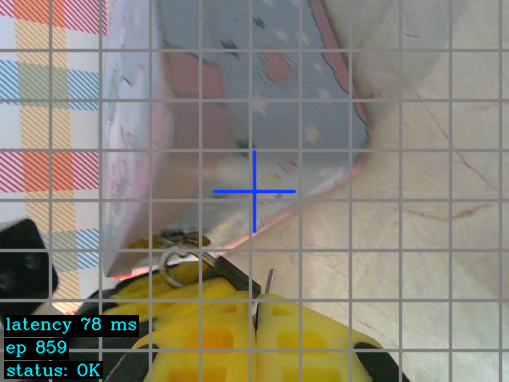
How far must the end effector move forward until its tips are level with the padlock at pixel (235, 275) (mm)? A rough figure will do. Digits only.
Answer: 49
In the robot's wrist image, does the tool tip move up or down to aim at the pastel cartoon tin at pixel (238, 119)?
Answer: up
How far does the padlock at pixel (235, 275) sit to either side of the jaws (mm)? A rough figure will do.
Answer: 9 to the left
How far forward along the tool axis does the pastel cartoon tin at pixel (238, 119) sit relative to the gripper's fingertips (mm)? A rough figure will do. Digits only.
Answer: 18
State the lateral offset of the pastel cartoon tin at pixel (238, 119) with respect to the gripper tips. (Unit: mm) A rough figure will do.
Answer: 5 to the left
